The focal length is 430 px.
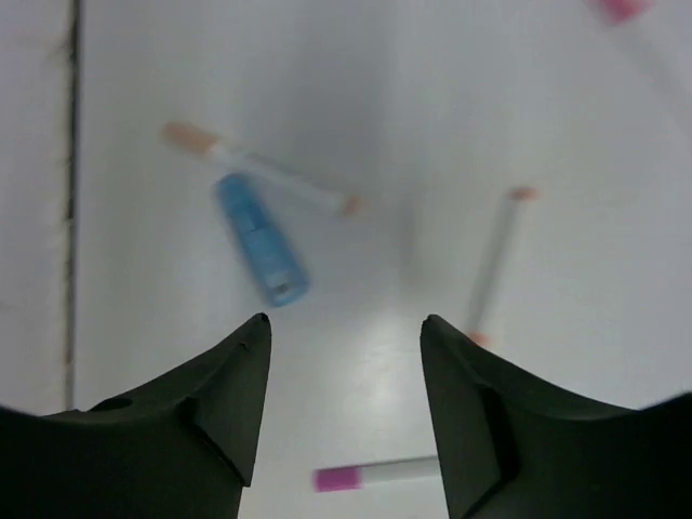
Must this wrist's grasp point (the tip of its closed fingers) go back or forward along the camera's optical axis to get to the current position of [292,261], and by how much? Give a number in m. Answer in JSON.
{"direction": "forward", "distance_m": 0.114}

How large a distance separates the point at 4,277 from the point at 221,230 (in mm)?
141

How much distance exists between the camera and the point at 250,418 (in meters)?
0.117

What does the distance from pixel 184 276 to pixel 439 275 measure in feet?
0.527

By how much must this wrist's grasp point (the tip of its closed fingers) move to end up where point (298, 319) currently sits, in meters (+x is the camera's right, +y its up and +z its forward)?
(-0.032, -0.013, 0.121)

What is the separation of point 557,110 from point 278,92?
0.167m

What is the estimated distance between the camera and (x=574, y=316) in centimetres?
26.8

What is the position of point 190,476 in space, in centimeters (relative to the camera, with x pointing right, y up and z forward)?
(-2.9, -3.7, 7.4)

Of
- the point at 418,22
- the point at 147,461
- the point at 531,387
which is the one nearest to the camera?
the point at 147,461

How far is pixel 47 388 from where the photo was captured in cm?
27.7

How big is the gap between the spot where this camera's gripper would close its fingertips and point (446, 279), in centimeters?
13.2

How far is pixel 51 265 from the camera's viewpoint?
26.6 centimetres

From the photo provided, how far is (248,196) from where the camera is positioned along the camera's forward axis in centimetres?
25.7

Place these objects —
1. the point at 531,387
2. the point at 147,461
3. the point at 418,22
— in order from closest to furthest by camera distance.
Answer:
the point at 147,461 < the point at 531,387 < the point at 418,22

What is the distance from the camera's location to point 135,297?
270 mm

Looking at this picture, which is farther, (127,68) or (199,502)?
(127,68)

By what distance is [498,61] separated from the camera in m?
0.250

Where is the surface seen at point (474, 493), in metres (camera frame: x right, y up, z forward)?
(0.025, -0.048, 0.088)

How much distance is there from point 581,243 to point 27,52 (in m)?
0.352

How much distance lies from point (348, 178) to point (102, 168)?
0.500 ft

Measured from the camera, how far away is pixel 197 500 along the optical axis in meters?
0.078

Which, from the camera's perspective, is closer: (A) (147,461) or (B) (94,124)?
(A) (147,461)

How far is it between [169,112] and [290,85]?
0.075 metres

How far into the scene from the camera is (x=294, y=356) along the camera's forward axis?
27.3 cm

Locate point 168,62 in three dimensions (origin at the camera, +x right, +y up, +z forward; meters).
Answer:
(-0.111, 0.121, 0.252)

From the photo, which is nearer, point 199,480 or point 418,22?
point 199,480

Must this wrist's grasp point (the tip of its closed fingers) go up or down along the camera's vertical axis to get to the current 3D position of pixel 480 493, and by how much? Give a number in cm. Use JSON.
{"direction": "down", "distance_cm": 2.4}
